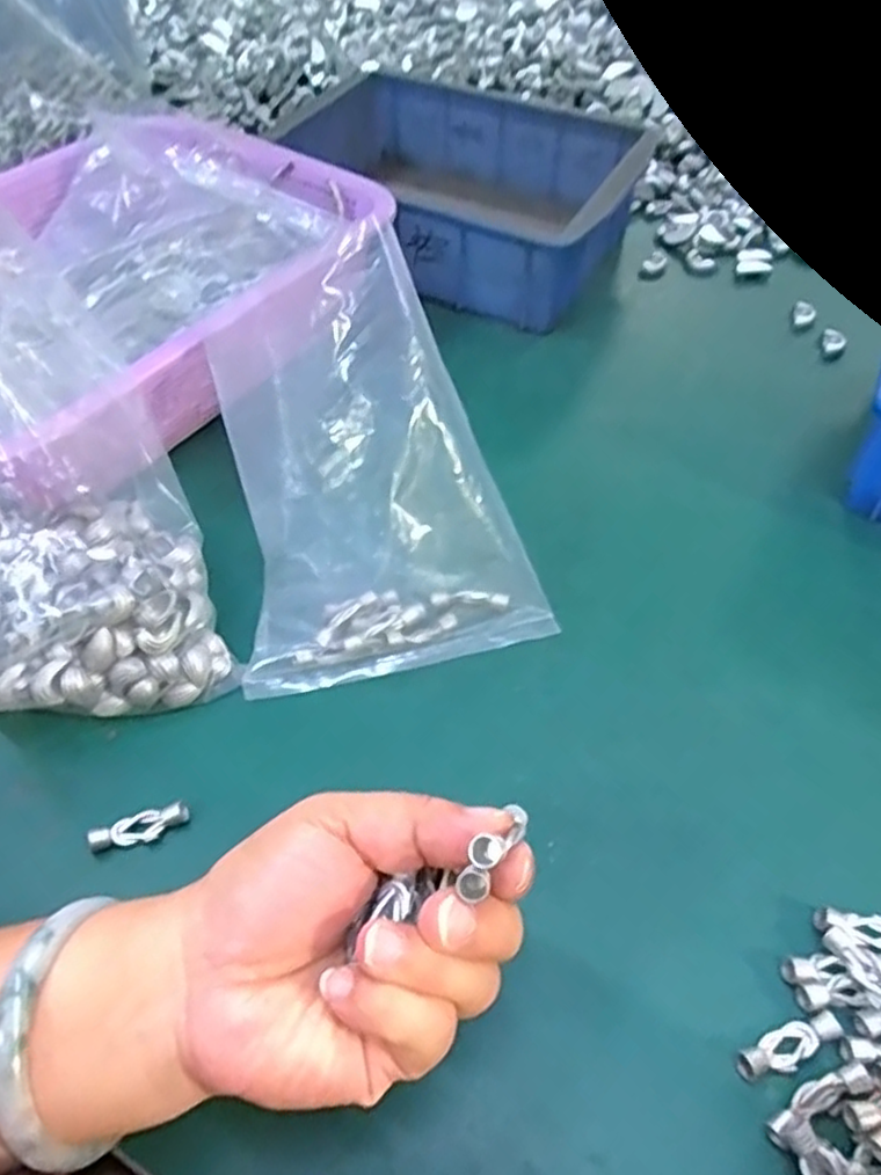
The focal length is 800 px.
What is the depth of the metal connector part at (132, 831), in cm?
31.6
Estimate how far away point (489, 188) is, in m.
0.533
